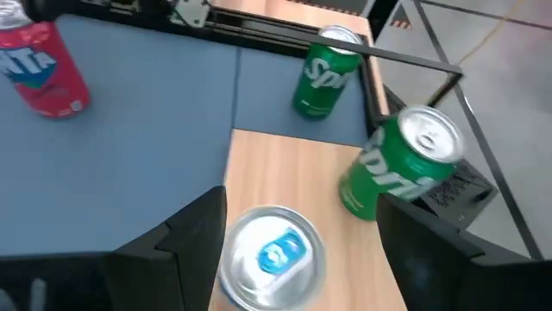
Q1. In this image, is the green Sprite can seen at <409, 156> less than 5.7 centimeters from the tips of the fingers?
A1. No

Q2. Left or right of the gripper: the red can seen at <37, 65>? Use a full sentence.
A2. For alignment with the red can seen at <37, 65>, the direction of travel is left.

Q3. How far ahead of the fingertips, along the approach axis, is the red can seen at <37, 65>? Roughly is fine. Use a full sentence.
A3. The axial distance from the jaws to the red can seen at <37, 65> is 8 inches.

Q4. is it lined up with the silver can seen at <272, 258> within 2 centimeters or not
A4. No

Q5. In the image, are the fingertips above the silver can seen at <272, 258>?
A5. Yes.

